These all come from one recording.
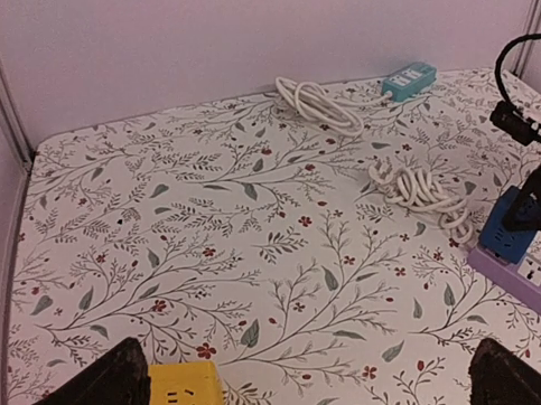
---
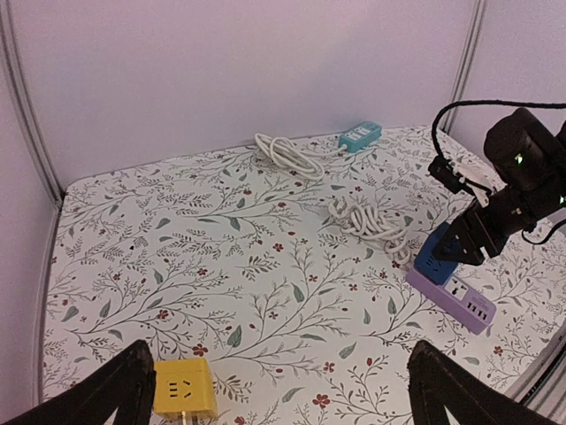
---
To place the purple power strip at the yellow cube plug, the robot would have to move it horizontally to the left in the image.
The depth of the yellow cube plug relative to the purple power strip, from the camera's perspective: closer.
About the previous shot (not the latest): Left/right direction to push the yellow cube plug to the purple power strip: right.
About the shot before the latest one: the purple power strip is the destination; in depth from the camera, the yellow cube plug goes farther
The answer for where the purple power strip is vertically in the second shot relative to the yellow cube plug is up.
